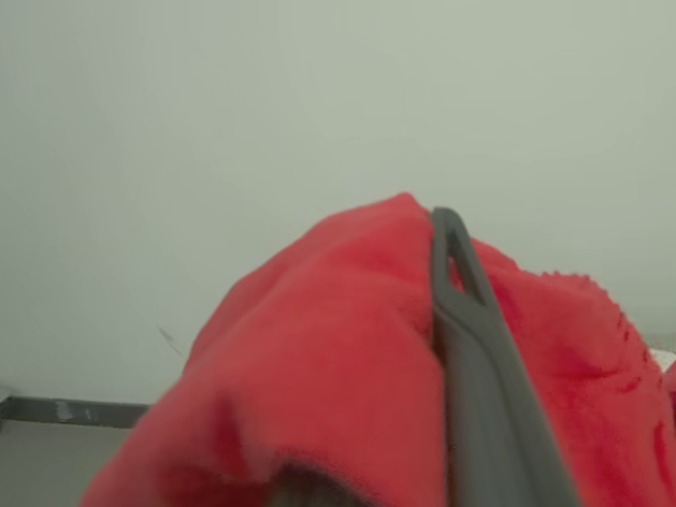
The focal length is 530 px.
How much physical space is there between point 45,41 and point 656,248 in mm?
932

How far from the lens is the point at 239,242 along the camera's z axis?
85.7 cm

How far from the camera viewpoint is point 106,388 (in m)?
1.006

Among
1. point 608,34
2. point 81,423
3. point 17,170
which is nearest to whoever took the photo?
point 608,34

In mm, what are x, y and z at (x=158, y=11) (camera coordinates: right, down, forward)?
(-245, -334, 760)

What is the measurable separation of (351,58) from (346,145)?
0.388 ft

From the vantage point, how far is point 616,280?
754mm

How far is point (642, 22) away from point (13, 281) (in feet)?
3.420

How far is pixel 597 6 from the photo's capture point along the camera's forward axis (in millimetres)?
636

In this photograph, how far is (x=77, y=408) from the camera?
1.028m

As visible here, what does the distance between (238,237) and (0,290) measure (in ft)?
1.449

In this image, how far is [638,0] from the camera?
622mm

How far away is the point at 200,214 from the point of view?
85.2cm

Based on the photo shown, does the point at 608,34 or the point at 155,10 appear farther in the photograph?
the point at 155,10

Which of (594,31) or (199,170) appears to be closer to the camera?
(594,31)

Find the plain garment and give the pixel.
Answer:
[311, 362]

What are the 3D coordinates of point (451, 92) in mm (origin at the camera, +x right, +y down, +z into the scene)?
(155, -220, 714)

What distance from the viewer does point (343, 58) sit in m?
0.730
